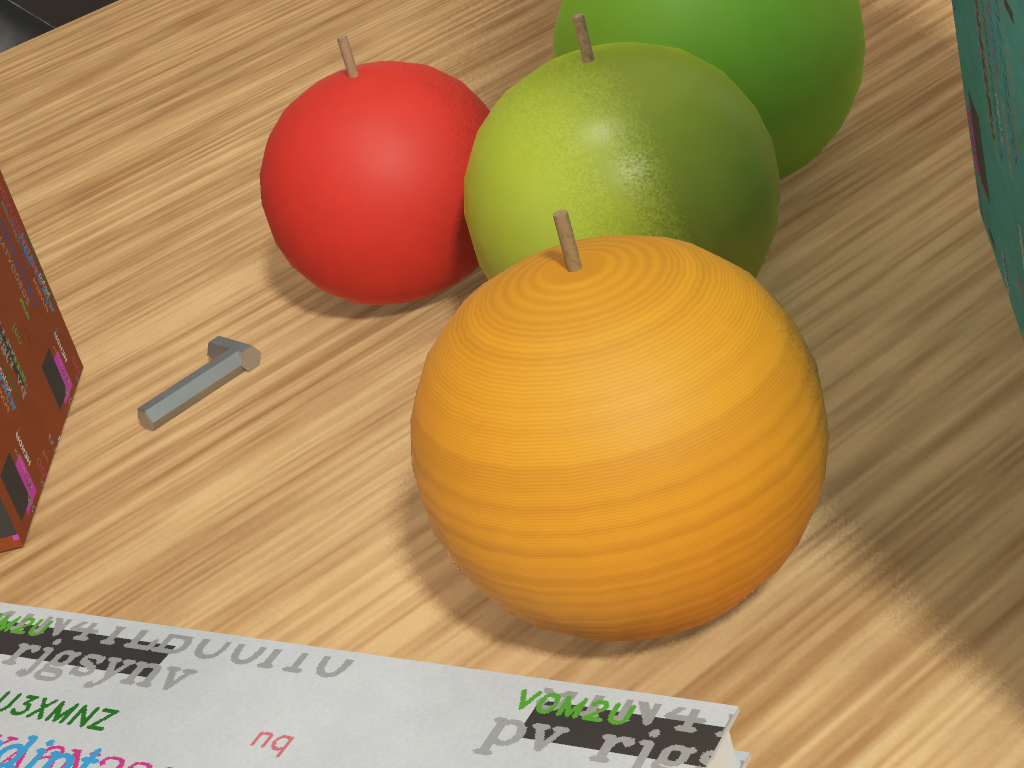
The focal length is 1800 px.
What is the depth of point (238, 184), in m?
0.56
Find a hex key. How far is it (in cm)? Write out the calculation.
Pixel: (200, 381)
Opposite edges: (138, 412), (248, 344)
Span in the image = sqrt((248 - 138)^2 + (412 - 344)^2) = 129 px
Actual span ≈ 3.3 cm
Distance from the camera = focal length * actual span / span in the image = 1800 * 3.3 / 129 = 46.0 cm
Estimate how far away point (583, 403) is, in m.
0.28
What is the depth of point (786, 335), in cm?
29.3
